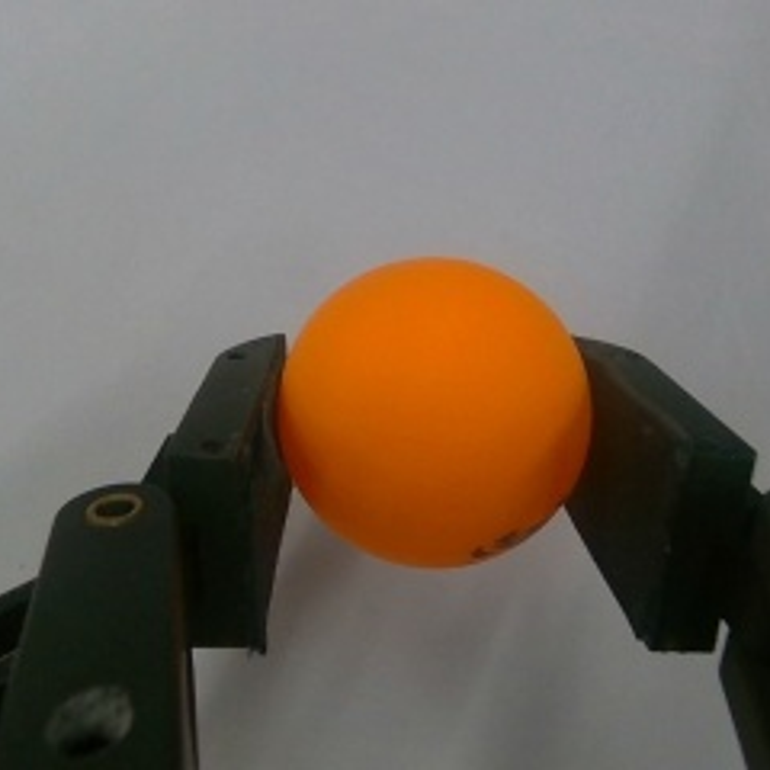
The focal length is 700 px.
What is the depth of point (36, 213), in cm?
15.5
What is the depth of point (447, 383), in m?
0.085
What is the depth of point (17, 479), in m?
0.132
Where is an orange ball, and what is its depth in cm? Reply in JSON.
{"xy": [434, 383], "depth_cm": 8.5}
